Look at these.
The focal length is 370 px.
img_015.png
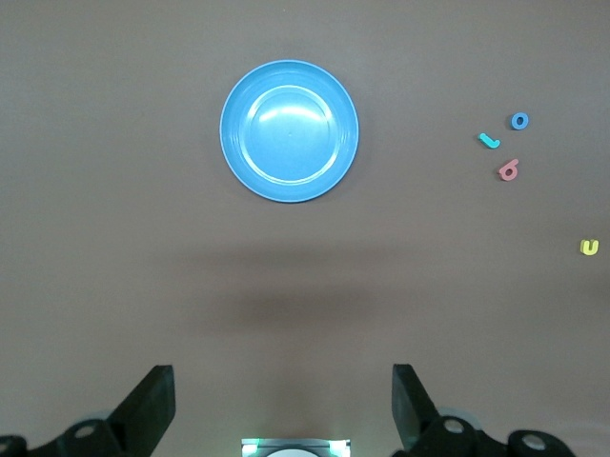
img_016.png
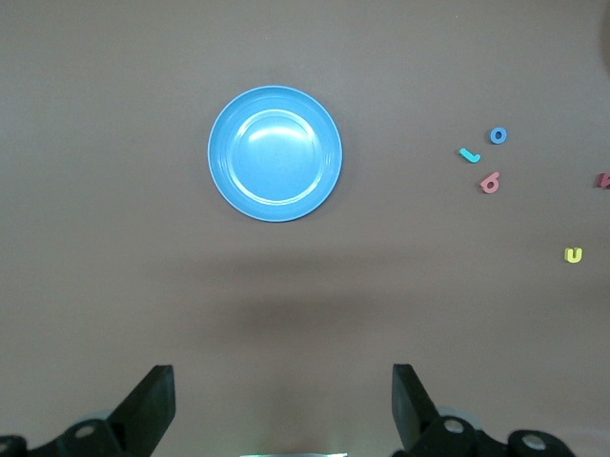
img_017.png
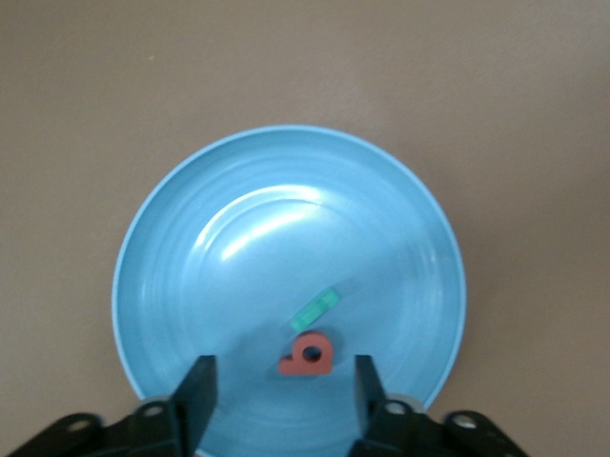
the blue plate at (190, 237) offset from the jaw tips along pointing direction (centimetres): 6.3
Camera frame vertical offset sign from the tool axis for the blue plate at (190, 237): up
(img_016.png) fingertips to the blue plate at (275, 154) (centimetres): 4.1 to the left; 14.6 up; 41.5 forward
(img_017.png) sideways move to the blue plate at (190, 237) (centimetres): 6.0 to the left
